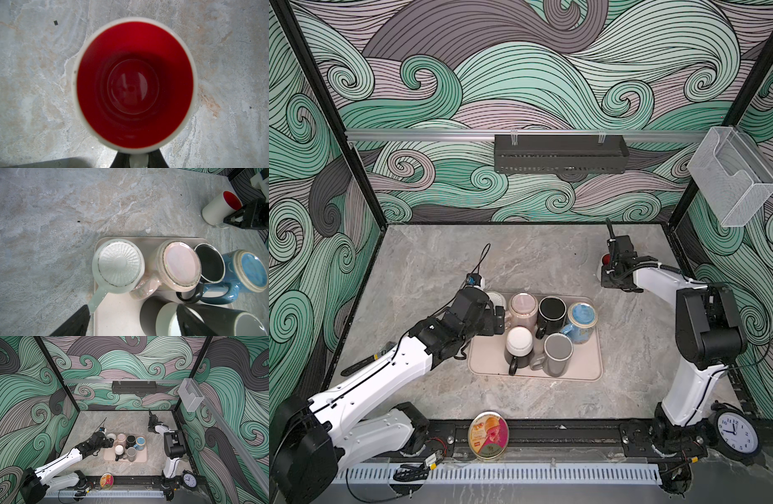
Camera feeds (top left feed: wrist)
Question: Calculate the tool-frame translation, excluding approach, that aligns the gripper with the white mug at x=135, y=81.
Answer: left 3 mm, then up 30 mm

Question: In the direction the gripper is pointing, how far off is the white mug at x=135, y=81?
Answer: around 58 mm

